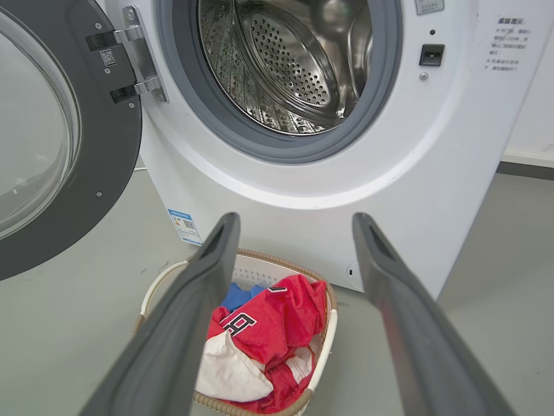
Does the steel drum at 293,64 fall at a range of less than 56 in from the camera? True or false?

True

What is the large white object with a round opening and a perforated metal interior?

It is a front-loading washing machine.

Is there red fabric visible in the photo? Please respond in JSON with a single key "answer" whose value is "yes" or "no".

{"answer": "yes"}

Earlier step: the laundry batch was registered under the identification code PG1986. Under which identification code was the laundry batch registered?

PG1986

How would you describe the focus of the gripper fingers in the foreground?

Blurred and out of focus.

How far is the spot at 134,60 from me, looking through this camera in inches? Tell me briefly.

Somewhere near 17.4 in.

